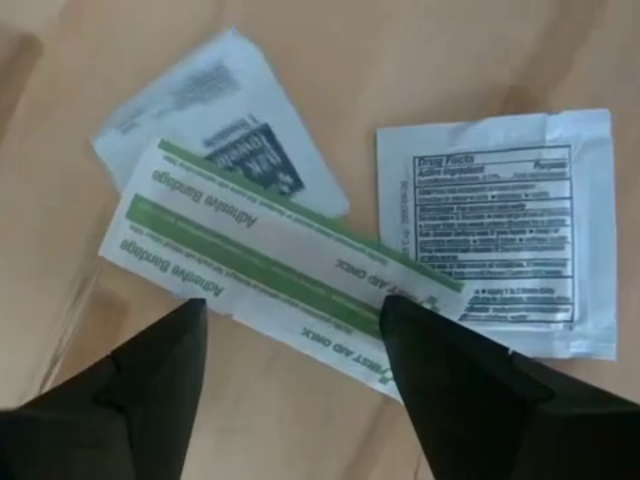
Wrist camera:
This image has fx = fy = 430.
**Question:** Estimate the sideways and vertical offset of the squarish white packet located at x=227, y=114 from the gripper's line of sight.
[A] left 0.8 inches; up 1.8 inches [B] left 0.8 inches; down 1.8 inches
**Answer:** [A]

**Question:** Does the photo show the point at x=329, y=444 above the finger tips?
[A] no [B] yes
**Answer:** [A]

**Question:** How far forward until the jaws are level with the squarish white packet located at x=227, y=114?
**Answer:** 0.8 inches

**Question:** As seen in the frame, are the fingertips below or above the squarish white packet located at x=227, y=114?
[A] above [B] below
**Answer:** [B]

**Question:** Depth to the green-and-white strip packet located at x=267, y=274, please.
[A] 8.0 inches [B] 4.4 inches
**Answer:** [B]

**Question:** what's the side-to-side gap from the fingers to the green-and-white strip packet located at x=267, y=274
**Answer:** Left 0.4 inches

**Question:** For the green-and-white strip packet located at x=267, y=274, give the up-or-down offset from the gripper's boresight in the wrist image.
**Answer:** Up 0.3 inches

